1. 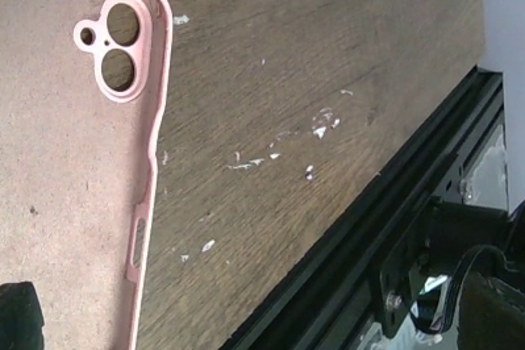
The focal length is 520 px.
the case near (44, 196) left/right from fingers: left by 69 millimeters
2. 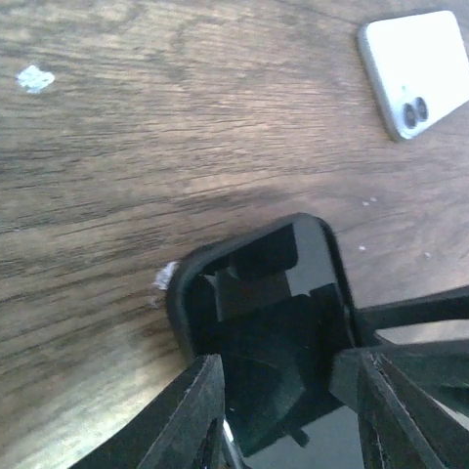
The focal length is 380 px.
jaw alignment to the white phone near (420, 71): right by 87 millimeters, then up by 65 millimeters
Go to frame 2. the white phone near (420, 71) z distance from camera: 251 millimeters
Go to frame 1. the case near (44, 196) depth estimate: 173 millimeters
